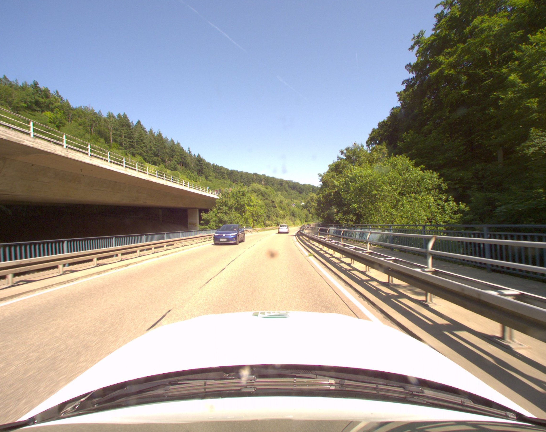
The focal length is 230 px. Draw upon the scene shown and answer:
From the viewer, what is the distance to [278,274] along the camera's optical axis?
678 centimetres

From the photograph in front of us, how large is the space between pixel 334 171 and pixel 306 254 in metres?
16.7

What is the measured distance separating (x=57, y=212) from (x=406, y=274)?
65.1 meters

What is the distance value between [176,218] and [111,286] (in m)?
69.5

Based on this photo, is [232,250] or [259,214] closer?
[232,250]

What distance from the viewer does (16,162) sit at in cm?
1708

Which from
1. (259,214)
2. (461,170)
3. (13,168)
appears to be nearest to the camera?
(13,168)

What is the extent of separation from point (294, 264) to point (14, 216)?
60.7 meters

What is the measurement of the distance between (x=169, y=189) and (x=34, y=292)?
3759cm

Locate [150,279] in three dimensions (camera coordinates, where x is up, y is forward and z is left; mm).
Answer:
(-1764, 6346, 3452)

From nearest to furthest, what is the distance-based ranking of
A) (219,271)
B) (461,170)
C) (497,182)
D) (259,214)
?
(219,271)
(497,182)
(461,170)
(259,214)

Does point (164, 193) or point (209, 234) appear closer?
point (209, 234)

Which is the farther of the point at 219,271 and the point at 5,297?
the point at 219,271

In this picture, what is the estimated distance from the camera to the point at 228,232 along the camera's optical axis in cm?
1814

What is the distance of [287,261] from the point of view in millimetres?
9210

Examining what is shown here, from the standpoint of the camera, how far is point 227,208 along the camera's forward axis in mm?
35870

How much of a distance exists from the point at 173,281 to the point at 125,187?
30236mm

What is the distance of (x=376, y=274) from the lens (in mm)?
6310

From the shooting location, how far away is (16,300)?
14.9ft

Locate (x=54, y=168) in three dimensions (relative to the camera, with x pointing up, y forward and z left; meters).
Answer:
(4.07, 20.00, 19.28)

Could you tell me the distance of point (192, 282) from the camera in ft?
19.4

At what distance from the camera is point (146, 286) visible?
5625 mm

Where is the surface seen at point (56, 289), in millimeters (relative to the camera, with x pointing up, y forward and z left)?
(-1760, 5362, 5215)
